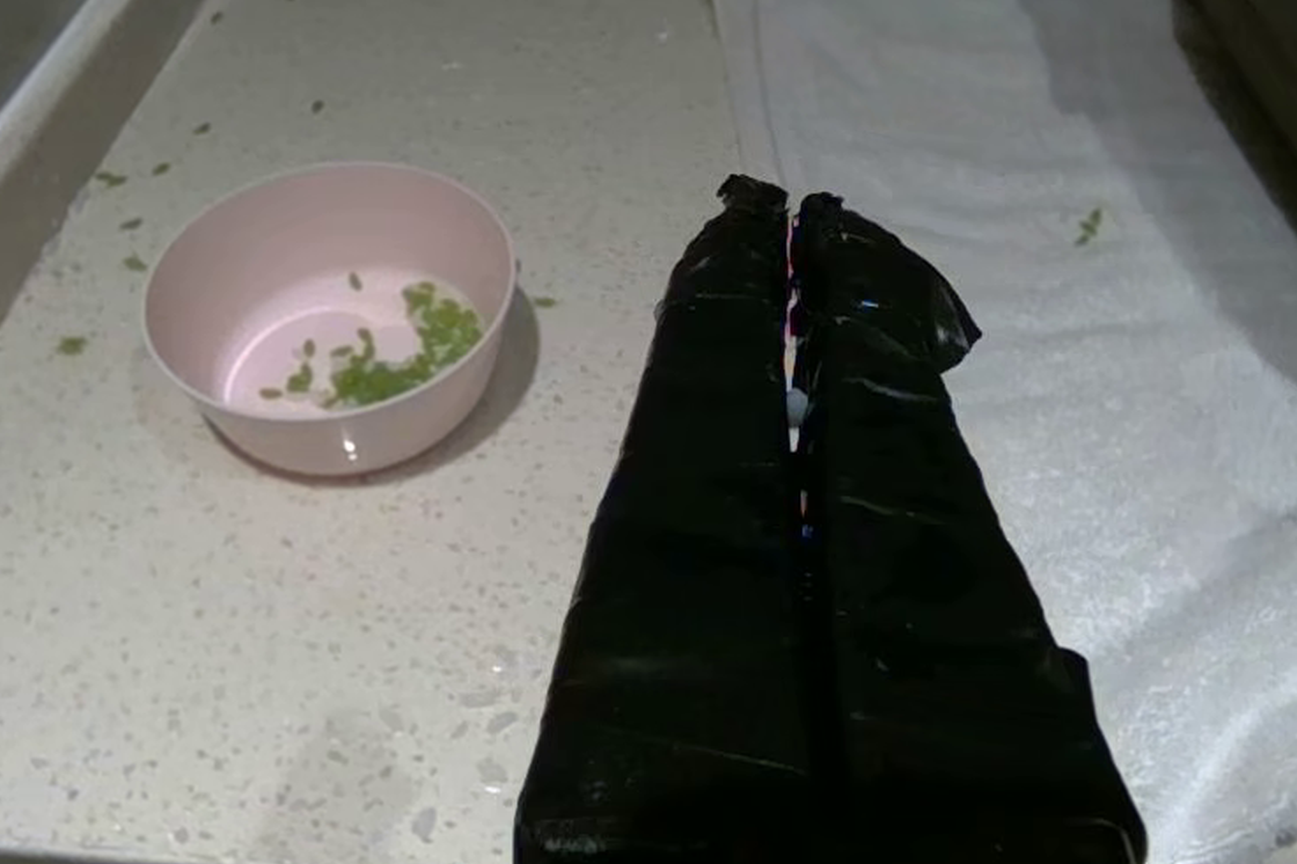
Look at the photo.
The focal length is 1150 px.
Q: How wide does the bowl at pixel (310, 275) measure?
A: 11.9 cm
